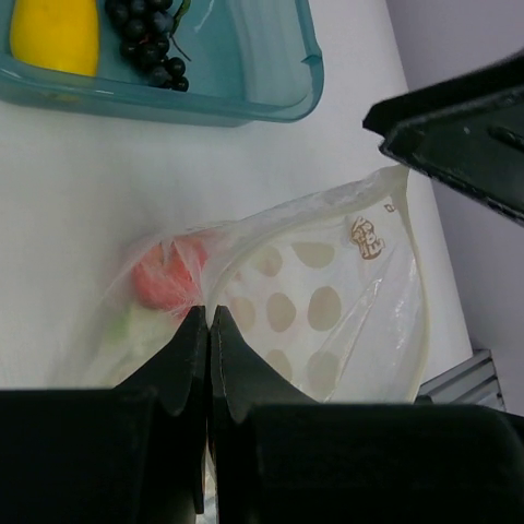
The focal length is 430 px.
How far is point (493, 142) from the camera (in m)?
0.153
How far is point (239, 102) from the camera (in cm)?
36.4
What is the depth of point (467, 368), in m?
0.653
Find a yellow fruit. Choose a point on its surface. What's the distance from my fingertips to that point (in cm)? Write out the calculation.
Where the fingertips would meet: pixel (209, 317), depth: about 14.9 cm
Yellow fruit: pixel (54, 35), depth: about 30.6 cm
Ahead = object depth - fingertip depth = 30.6 - 14.9 = 15.7 cm
Right of the fingertips: about -11.1 cm
Down from the fingertips: about -18.4 cm
Straight-line distance = sqrt(ahead^2 + right^2 + down^2) = sqrt(15.7^2 + (-11.1)^2 + (-18.4)^2) = 26.6 cm
